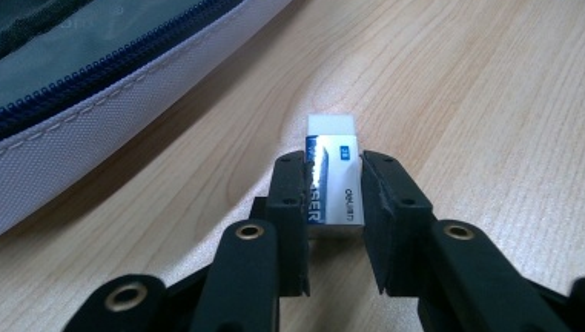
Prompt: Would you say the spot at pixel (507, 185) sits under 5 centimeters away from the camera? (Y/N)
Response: N

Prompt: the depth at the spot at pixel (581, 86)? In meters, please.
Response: Looks like 0.139 meters.

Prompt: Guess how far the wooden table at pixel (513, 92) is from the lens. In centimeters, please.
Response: I'd say 13.8 centimeters.

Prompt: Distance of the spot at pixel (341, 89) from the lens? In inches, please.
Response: Looks like 5.6 inches.

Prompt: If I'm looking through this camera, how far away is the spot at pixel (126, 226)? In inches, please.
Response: The spot at pixel (126, 226) sits about 4.4 inches away.

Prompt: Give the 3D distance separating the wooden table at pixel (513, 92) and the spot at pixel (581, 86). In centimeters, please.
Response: 3.0 centimeters

